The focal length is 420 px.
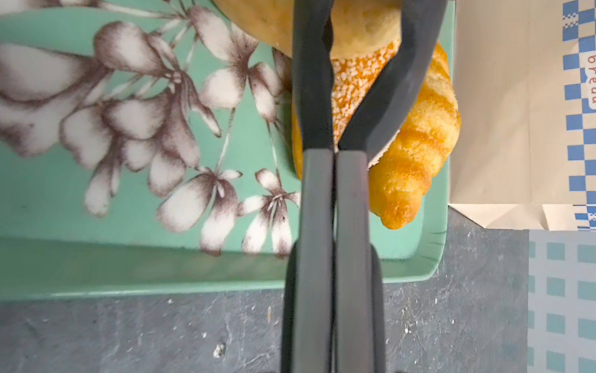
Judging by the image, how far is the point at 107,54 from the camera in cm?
13.7

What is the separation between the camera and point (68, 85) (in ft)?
0.421

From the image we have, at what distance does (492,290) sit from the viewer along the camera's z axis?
20.85 inches

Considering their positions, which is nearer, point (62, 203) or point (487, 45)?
point (62, 203)

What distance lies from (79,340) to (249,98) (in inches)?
4.11

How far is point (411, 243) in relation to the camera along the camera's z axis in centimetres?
32.6

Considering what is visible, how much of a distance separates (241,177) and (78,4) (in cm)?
8.3

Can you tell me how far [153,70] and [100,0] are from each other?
0.025 metres

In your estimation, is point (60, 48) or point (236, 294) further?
point (236, 294)

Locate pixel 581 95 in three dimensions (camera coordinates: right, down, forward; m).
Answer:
(0.235, -0.070, 0.325)

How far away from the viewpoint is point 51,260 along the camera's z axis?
0.121 m

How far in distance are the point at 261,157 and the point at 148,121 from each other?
0.056 m

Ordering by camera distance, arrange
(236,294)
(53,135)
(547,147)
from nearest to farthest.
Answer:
(53,135) < (236,294) < (547,147)

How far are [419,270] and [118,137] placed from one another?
9.35 inches

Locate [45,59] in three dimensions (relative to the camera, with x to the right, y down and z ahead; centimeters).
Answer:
(-7.1, -3.4, 12.3)

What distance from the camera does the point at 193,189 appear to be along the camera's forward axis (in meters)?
0.164

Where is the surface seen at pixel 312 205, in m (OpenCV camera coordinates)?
(0.003, 0.003, 0.087)

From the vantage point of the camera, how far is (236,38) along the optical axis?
17.8 centimetres

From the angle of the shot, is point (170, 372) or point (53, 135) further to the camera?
point (170, 372)

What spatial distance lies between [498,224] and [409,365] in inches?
9.33

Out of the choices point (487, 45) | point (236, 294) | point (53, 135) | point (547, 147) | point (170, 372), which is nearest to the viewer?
point (53, 135)

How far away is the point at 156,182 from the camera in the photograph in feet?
0.499

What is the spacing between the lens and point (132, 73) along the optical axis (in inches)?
5.64
